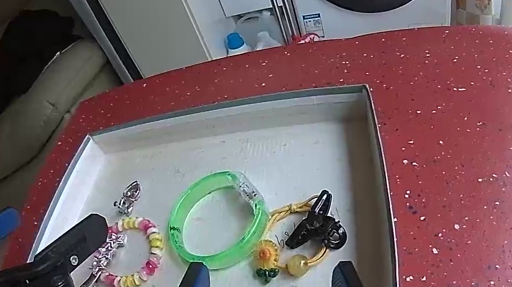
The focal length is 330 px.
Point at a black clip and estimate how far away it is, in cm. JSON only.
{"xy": [317, 225], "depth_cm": 19.3}
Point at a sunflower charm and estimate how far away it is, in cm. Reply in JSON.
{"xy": [267, 251], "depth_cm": 19.5}
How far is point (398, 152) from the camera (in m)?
0.234
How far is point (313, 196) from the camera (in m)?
0.218
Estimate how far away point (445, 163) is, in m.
0.216
